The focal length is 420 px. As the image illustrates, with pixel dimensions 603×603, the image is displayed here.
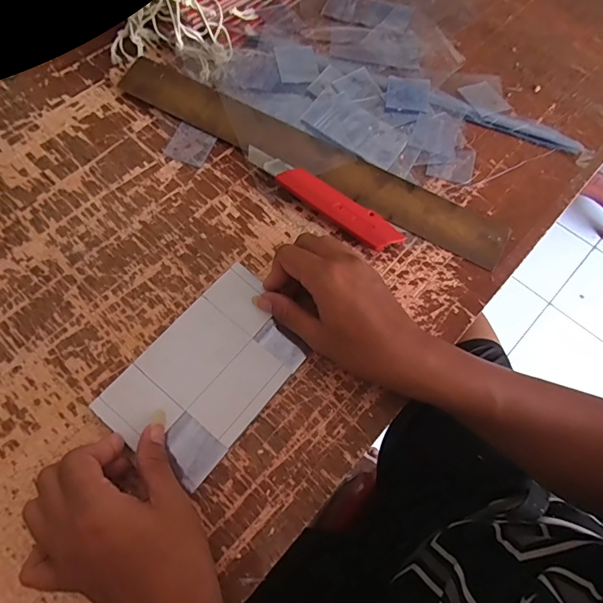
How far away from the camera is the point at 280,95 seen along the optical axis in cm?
45.6

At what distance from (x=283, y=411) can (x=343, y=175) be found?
0.24 m

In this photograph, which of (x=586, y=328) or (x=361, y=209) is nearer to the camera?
(x=361, y=209)

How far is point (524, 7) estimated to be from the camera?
1.800 feet

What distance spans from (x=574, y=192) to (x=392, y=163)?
0.638 ft

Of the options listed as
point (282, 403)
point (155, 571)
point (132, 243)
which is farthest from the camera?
point (132, 243)

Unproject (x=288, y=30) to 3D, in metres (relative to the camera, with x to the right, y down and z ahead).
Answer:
(-0.016, -0.331, 0.508)

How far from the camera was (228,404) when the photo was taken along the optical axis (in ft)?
1.10

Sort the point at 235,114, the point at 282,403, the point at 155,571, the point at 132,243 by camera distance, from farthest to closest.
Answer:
the point at 235,114 > the point at 132,243 > the point at 282,403 > the point at 155,571

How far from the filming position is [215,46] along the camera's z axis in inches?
18.77

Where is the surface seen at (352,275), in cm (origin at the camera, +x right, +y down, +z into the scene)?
(3.8, -1.9, 31.4)

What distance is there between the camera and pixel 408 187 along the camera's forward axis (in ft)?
1.36

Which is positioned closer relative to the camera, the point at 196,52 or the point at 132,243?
the point at 132,243

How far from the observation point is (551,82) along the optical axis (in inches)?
19.37

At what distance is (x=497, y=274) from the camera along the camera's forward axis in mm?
396

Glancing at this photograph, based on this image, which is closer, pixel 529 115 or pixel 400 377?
pixel 400 377

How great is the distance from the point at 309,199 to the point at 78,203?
0.745 feet

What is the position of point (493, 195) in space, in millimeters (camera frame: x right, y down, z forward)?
(199, -110, 430)

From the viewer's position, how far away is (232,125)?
1.441 feet

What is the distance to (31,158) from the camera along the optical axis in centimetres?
42.8

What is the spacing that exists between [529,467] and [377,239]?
228 mm

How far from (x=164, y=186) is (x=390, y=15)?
0.36m

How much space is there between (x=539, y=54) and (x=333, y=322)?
18.36 inches
